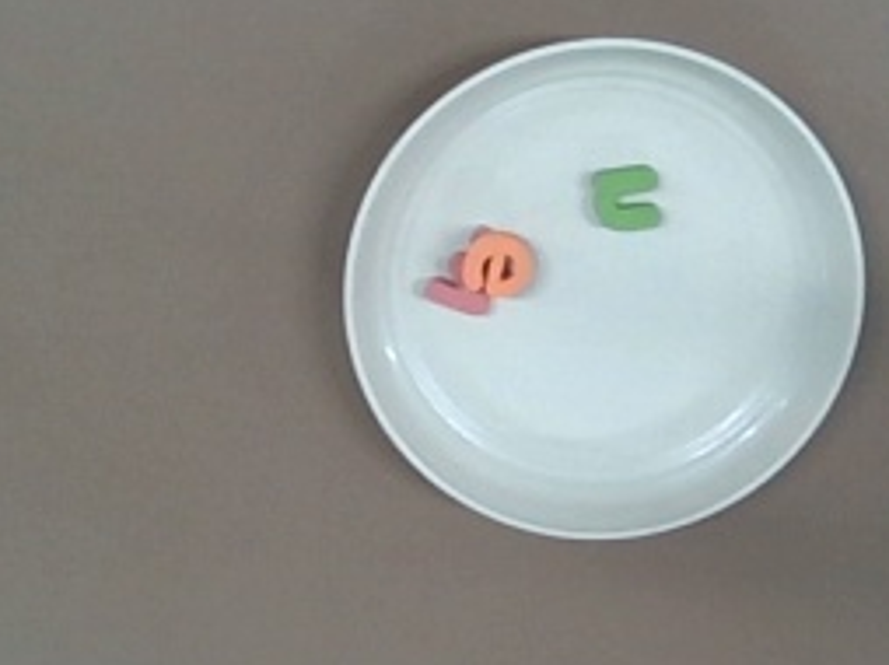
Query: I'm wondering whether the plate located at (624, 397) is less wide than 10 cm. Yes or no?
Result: no
